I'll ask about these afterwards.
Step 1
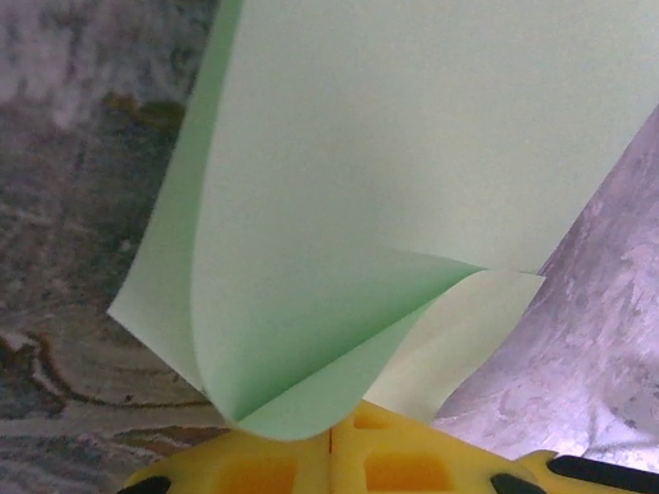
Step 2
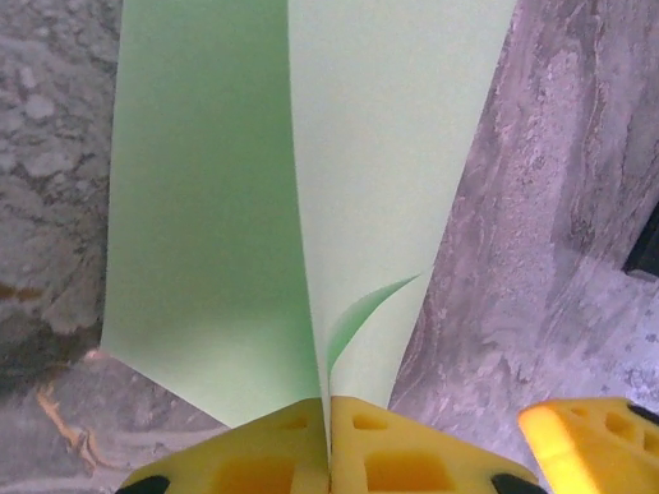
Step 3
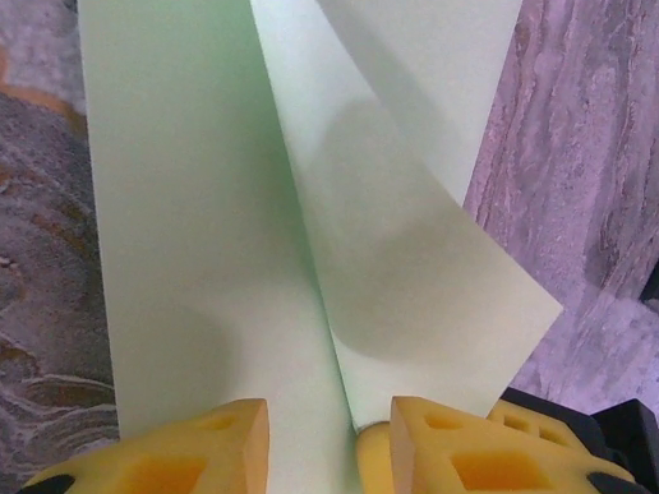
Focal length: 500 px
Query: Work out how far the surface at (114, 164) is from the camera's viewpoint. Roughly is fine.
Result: roughly 0.07 m
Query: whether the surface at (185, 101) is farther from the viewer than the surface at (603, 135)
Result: no
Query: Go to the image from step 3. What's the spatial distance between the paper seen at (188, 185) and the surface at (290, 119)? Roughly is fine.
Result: roughly 0.02 m
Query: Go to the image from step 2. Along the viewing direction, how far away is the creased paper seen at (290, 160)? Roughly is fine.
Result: roughly 0.10 m
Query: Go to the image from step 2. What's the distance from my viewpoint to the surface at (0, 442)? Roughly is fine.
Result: roughly 0.08 m
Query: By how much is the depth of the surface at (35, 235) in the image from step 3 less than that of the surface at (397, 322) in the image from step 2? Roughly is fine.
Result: 0.09 m
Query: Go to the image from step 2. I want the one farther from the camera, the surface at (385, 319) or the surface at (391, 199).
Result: the surface at (385, 319)
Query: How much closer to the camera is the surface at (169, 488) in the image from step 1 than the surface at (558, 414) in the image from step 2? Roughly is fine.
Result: 0.12 m
